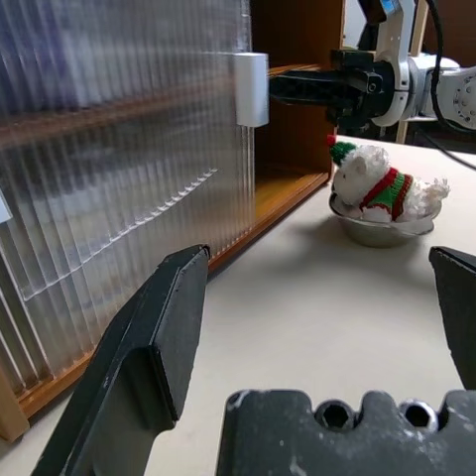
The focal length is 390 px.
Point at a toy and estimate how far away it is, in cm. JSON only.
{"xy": [385, 195], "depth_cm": 42.2}
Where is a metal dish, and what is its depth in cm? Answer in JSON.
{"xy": [369, 233], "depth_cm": 40.1}
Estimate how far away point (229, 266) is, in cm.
37.5
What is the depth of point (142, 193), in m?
0.275
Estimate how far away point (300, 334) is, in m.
0.295
